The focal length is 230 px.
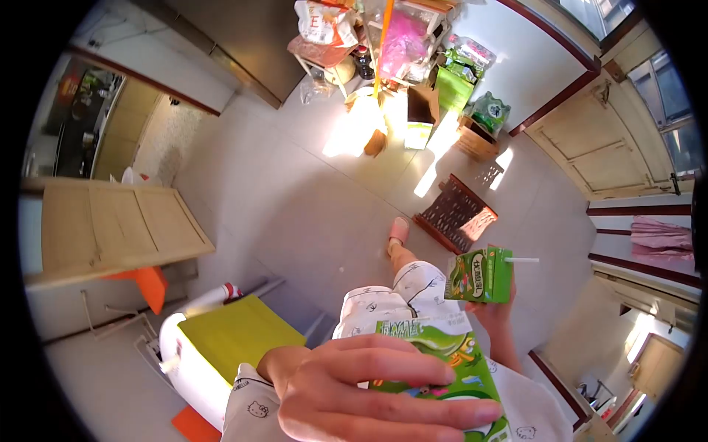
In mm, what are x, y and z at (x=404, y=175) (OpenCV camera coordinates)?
(231, -263, 1271)

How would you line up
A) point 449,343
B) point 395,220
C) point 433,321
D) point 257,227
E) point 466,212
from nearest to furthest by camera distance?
1. point 449,343
2. point 433,321
3. point 466,212
4. point 395,220
5. point 257,227

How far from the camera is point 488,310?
0.821 ft

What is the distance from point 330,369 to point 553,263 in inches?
58.30

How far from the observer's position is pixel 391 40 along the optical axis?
0.62m

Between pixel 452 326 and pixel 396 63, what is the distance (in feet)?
3.08

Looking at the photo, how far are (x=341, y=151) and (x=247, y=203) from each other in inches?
31.90

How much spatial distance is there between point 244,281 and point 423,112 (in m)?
1.61

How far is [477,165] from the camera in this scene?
1.19m

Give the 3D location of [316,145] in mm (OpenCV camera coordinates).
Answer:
(-315, -494, 1397)

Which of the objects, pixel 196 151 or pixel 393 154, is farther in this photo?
pixel 196 151

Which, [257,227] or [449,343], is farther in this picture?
[257,227]

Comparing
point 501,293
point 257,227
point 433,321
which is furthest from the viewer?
point 257,227

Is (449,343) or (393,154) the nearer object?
(449,343)

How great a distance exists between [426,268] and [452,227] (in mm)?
428

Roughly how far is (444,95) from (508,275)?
119.8 cm

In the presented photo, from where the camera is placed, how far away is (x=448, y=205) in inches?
38.39

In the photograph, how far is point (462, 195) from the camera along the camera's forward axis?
967 millimetres

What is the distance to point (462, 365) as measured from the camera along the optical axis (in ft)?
0.31

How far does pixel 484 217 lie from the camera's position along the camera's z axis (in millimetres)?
948

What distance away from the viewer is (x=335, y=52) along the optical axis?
0.87 m

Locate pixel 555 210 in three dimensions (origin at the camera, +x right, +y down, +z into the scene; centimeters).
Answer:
(116.6, -6.2, 101.5)

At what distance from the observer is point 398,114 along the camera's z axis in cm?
121.7
